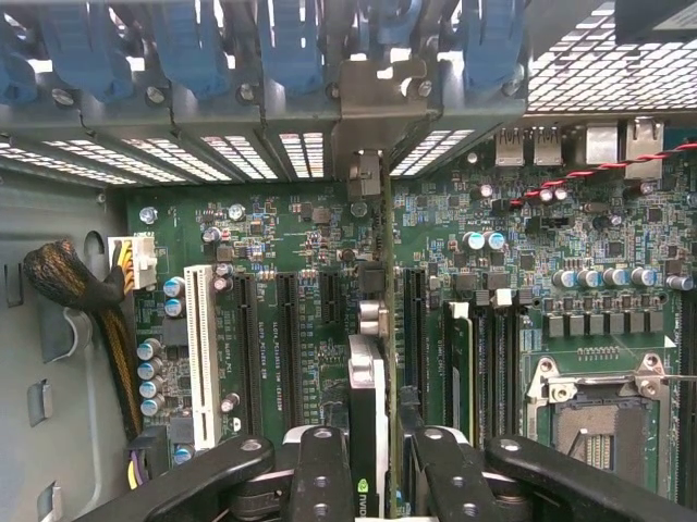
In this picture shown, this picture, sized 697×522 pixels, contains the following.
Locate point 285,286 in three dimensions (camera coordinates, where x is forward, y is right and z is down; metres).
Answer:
(0.207, -0.030, 0.010)

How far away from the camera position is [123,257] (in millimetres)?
177

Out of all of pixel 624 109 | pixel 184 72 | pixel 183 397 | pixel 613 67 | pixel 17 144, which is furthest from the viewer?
pixel 183 397

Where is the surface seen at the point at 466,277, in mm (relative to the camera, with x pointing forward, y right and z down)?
(207, 58, 6)

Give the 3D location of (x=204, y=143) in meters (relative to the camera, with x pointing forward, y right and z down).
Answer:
(0.117, -0.039, -0.034)

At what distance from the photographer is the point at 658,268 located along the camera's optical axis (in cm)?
21.6

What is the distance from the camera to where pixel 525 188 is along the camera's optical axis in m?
0.208

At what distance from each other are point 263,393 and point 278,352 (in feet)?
0.071

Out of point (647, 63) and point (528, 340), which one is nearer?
point (647, 63)

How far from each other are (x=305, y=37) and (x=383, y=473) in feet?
0.421

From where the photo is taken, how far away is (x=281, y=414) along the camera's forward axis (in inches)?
8.36

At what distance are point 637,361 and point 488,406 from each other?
8.2cm

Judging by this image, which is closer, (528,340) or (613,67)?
(613,67)

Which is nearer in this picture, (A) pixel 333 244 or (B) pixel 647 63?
(B) pixel 647 63

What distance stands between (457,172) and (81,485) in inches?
8.42

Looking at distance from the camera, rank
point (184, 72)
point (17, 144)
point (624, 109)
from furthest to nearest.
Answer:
point (624, 109) → point (17, 144) → point (184, 72)

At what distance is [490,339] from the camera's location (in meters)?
0.212

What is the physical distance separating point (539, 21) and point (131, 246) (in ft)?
0.549

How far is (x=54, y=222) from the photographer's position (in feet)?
0.528

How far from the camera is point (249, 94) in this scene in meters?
0.096

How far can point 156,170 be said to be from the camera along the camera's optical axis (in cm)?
16.0

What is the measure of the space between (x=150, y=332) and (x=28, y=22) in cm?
14.9

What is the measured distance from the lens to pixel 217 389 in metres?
0.205
